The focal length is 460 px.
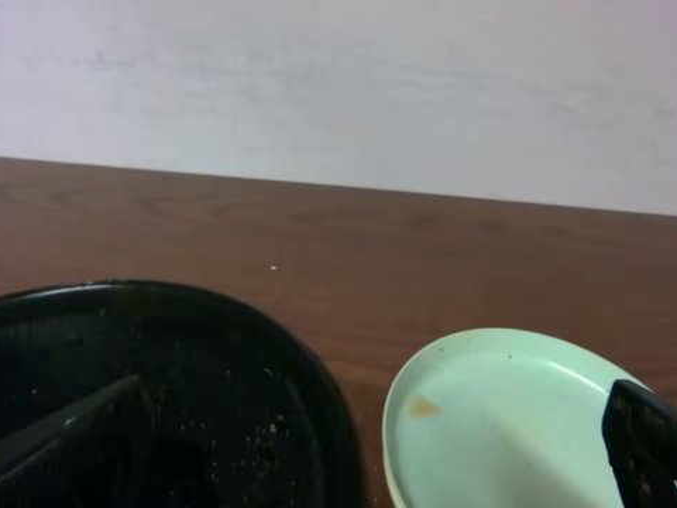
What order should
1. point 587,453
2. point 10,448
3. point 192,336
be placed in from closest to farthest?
point 10,448 < point 587,453 < point 192,336

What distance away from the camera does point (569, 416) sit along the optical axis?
0.922 feet

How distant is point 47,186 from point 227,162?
0.756 ft

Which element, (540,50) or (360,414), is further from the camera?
(540,50)

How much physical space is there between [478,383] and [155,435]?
0.670 ft

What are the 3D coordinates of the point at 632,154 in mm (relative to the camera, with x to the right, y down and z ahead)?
(378, -128, 557)

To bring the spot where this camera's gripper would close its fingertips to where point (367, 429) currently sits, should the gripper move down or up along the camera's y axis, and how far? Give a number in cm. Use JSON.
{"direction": "down", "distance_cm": 7.6}

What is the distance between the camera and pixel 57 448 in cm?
7.2

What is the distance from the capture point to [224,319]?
366 mm

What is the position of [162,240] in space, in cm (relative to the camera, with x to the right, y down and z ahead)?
(-18.5, -1.4, 50.1)

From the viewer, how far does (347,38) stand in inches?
20.88

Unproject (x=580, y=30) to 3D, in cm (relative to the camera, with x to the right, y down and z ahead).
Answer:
(27.6, -25.5, 49.7)

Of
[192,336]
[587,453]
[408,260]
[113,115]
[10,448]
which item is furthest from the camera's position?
[113,115]

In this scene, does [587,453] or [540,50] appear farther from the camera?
[540,50]

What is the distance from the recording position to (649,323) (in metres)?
0.385

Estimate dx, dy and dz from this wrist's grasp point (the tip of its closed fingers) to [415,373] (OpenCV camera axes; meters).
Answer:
(0.042, 0.041, 0.192)

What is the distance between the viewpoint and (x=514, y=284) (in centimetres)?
43.8

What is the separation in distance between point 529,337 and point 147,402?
0.269m

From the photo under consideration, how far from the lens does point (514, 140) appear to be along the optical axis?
0.566 metres

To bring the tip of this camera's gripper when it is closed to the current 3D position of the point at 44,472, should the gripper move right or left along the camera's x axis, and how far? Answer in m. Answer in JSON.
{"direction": "left", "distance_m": 0.050}

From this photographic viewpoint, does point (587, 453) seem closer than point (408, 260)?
Yes

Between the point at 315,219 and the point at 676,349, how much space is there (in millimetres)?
384

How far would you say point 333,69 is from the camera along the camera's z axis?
1.804 feet

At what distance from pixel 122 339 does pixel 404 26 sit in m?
0.433

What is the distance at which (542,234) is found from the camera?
535 millimetres

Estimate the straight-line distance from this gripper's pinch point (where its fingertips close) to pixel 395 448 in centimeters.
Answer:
17.8

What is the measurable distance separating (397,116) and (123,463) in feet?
1.761
